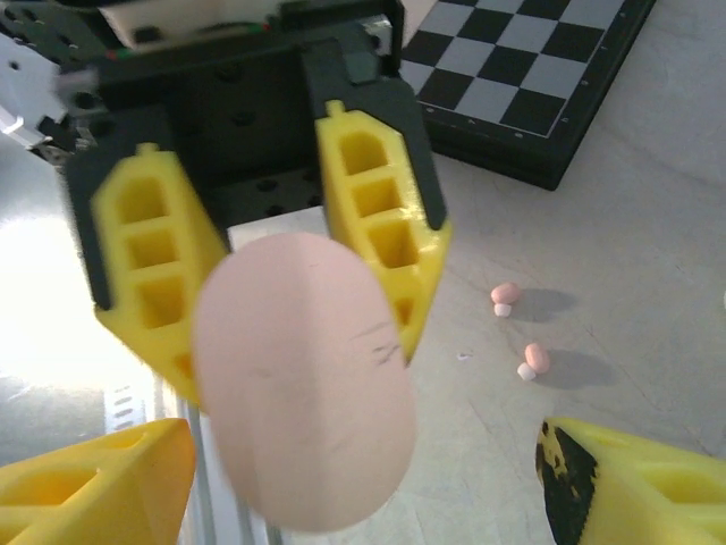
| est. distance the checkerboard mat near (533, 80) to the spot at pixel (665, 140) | 118mm |
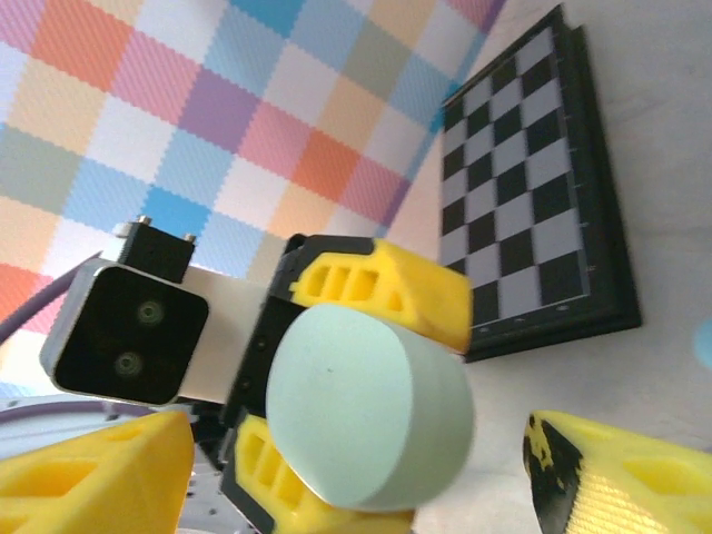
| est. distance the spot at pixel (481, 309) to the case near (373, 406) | 345mm |
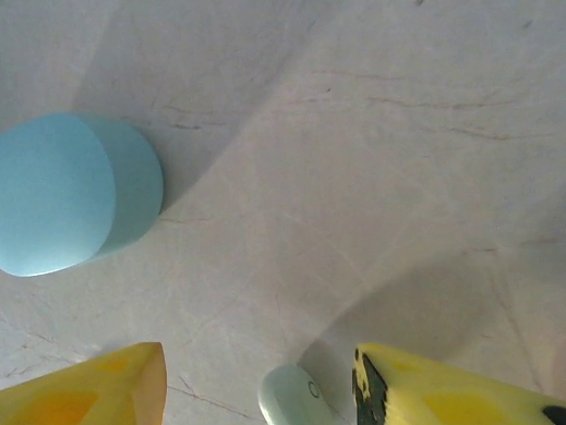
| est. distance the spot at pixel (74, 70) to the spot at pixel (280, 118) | 71mm |
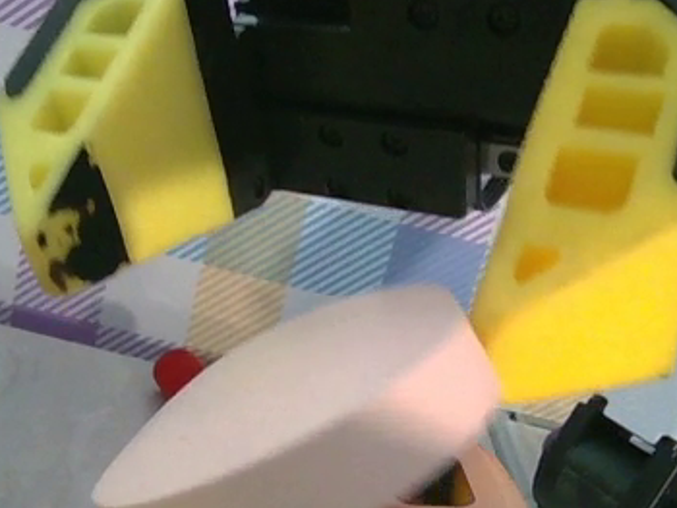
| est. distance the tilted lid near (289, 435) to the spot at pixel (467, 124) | 116mm |
